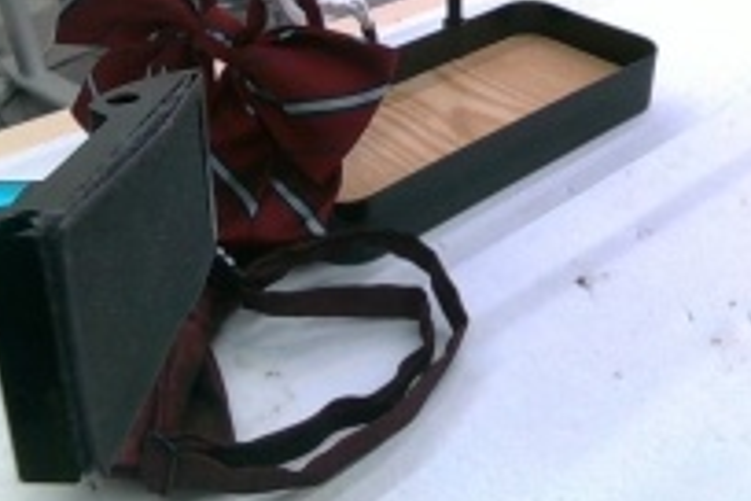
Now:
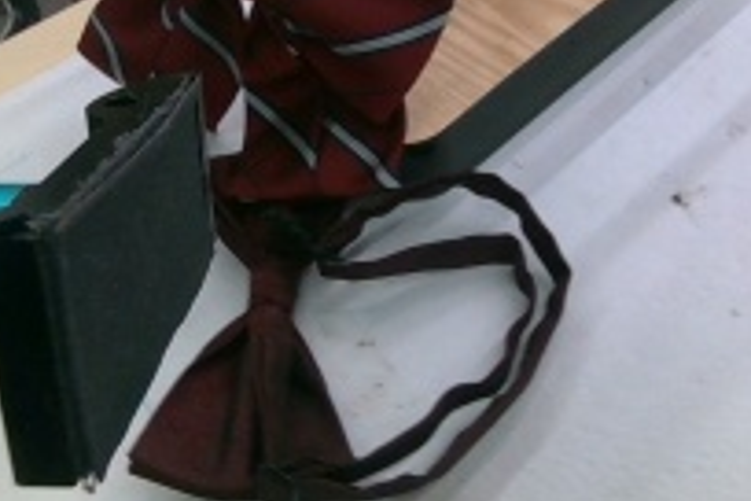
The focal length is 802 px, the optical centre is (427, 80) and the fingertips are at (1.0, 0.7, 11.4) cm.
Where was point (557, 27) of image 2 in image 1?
[490, 130]
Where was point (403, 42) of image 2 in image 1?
[345, 107]
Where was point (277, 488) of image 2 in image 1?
[159, 457]
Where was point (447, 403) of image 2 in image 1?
[332, 412]
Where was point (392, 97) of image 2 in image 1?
[330, 158]
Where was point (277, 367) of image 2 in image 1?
[183, 371]
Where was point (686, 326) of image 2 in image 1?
[571, 382]
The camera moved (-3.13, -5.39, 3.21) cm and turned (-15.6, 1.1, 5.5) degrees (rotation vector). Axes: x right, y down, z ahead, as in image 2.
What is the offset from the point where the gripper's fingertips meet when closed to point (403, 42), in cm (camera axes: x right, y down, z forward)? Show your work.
Match in image 1: (345, 107)
Lens distortion: small
Without the rotation = (345, 107) rotated by (15.6, -1.1, -5.5) degrees = (319, -106)
Disparity in y = -106 - 42 = -148 px
Pixels from centre = -106 - 80 = -186 px
Depth = (focal length * move down - pixels from centre * move ahead) / disparity = (802 * (-5.39) - (-186) * 3.21) / (-148) = (-4322.78 - (-597.06)) / (-148) = -3725.72 / (-148) = 25.2 cm
Right of the camera = (x - centre x) * depth / focal length = (403 - 427) * 25.2 / 802 = -0.8 cm
Down from the camera = (y - centre y) * depth / focal length = (42 - 80) * 25.2 / 802 = -1.2 cm
Offset = (right, down, depth) - fingertips = (-0.8, -1.2, 25.2) - (1.0, 0.7, 11.4) = (-1.8, -1.9, 13.8) cm
Between the fingers? no
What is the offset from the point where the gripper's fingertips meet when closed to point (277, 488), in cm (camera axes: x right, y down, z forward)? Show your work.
Match in image 1: (159, 457)
Lens distortion: small
Without the rotation = (159, 457) rotated by (15.6, -1.1, -5.5) degrees = (190, 239)
Disparity in y = 239 - 488 = -249 px
Pixels from centre = 239 - 80 = 159 px
Depth = (focal length * move down - pixels from centre * move ahead) / disparity = (802 * (-5.39) - 159 * 3.21) / (-249) = (-4322.78 - 510.39) / (-249) = -4833.17 / (-249) = 19.4 cm
Right of the camera = (x - centre x) * depth / focal length = (277 - 427) * 19.4 / 802 = -3.6 cm
Down from the camera = (y - centre y) * depth / focal length = (488 - 80) * 19.4 / 802 = 9.9 cm
Offset = (right, down, depth) - fingertips = (-3.6, 9.9, 19.4) - (1.0, 0.7, 11.4) = (-4.6, 9.2, 8.0) cm
Between the fingers? no
